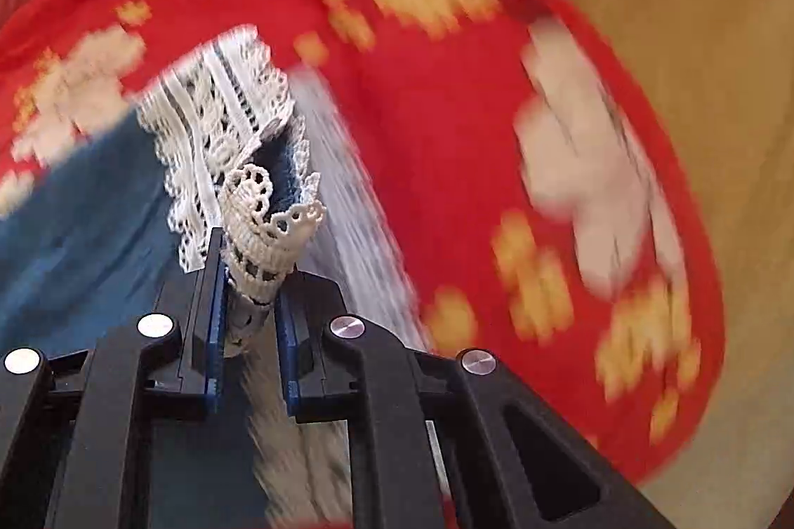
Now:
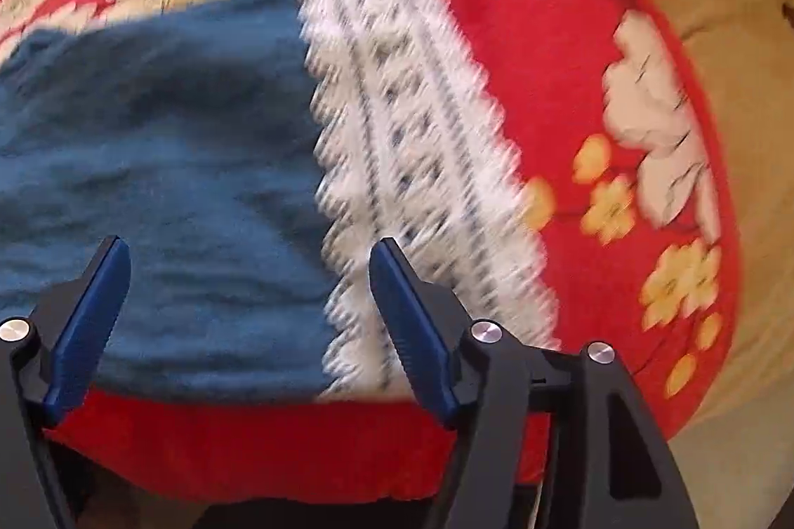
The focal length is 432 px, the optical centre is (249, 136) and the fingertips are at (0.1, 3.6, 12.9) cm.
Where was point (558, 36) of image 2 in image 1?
[459, 99]
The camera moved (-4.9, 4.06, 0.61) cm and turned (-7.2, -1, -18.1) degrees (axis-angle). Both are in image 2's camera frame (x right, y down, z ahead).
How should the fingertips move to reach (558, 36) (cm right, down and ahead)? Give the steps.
In image 1: (459, 99)
Lens distortion: too large to triangulate
Depth ~ 16.1 cm
Right of the camera ~ 14.6 cm
Down from the camera ~ -4.7 cm
Offset = (right, down, depth) - fingertips = (14.6, -4.7, 16.1) - (0.1, 3.6, 12.9) = (14.5, -8.3, 3.2) cm
If I closed now, would that point be between the fingertips? no
